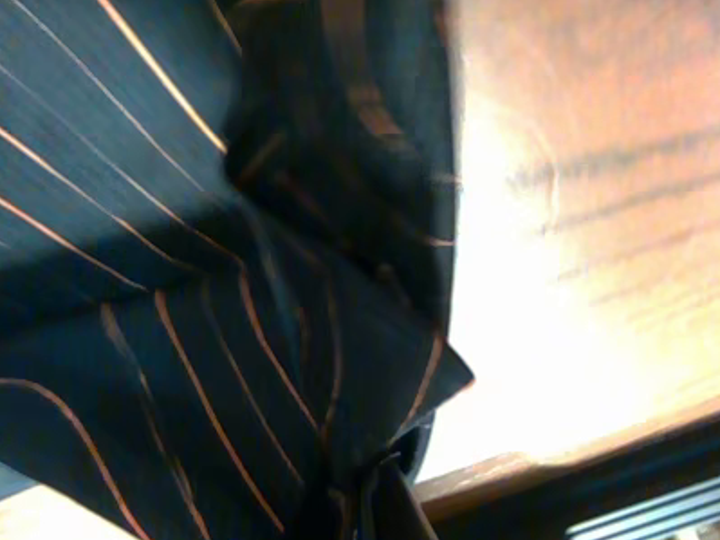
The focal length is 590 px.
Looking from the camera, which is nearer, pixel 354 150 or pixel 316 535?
pixel 316 535

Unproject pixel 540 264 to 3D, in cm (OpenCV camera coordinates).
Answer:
(4.3, -0.1, 14.1)

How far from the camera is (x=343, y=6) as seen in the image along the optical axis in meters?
0.089

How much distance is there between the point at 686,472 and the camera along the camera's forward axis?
0.747ft

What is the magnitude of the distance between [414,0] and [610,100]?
4.5cm

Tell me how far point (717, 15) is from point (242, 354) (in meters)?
0.111

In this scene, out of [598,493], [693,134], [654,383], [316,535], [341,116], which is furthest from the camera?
[598,493]

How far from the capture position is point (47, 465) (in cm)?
13.5

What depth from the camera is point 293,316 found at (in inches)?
4.76

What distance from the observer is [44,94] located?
0.090m

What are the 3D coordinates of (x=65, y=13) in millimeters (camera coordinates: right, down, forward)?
(-42, -36, 83)

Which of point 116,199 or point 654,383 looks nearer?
point 116,199

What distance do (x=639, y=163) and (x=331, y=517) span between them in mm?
97

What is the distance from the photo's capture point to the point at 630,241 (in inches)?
5.57

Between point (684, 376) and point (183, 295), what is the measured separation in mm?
168

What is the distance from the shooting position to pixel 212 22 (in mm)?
87

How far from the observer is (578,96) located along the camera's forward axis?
0.109 meters

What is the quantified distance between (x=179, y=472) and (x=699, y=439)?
198mm

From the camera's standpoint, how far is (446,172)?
11.4 centimetres

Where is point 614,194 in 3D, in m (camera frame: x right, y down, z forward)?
(0.056, -0.017, 0.129)

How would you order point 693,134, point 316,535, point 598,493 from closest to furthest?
point 316,535 → point 693,134 → point 598,493

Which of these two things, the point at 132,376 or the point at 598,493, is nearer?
the point at 132,376

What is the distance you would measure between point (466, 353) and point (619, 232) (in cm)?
5.1
